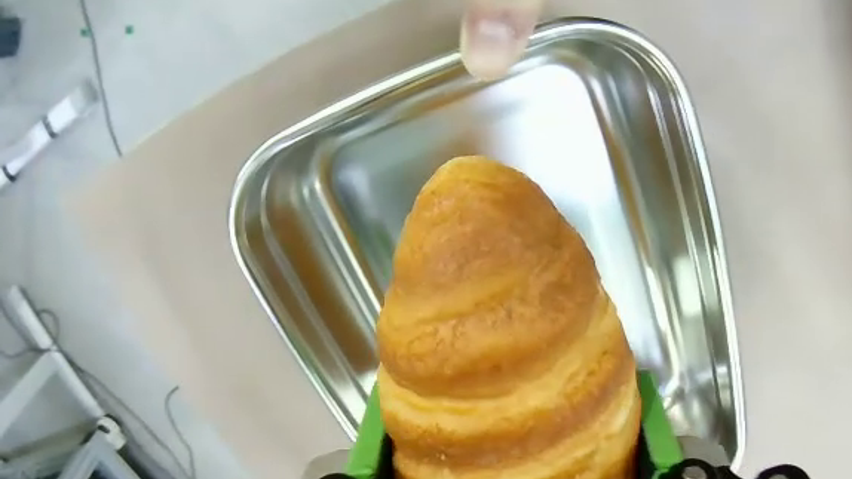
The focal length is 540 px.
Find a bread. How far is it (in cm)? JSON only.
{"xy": [509, 399], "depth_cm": 10.0}
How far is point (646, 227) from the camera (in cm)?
19.3
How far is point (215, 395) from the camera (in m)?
0.23
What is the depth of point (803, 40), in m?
0.16
